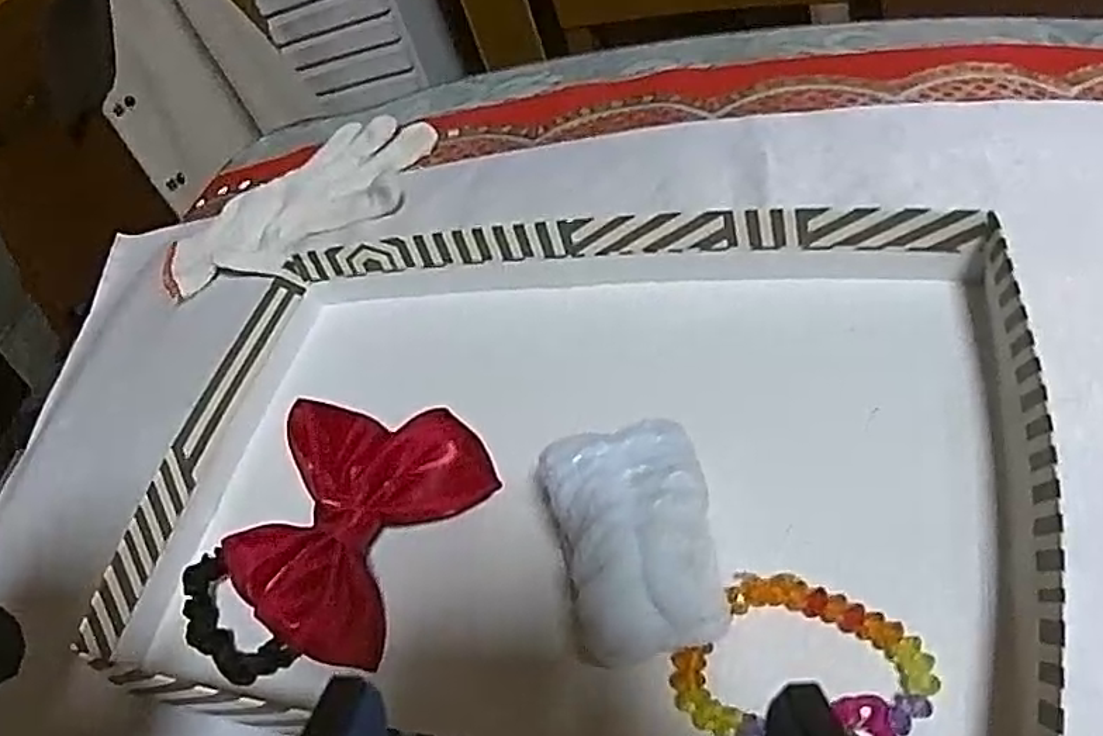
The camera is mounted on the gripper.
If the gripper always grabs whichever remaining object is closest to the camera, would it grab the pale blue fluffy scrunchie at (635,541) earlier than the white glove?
Yes
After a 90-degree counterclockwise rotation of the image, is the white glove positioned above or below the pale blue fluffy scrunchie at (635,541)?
Below
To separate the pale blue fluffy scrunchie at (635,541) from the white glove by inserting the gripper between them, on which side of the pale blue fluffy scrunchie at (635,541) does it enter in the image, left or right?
Left
